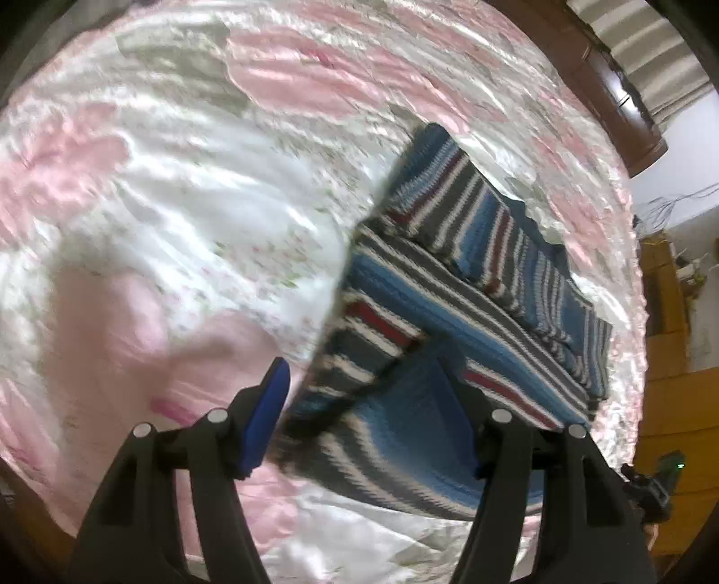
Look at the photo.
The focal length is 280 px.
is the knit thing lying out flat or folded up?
it's at least partly folded, with some layers doubled over.
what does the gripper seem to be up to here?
it looks like it's folding a piece of clothing on a bed.
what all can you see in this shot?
a striped knit garment, a shiny floral bedspread, black gripper fingers with blue pads, a dark wooden piece of furniture, a pale curtain, some wires and some brown boxy things off to the side.
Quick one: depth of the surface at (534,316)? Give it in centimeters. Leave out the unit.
29.4
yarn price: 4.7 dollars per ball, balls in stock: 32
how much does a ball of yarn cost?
4.7 dollars
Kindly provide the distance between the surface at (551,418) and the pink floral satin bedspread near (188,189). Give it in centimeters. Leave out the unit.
47.2
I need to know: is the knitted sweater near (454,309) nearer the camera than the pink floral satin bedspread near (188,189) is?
no
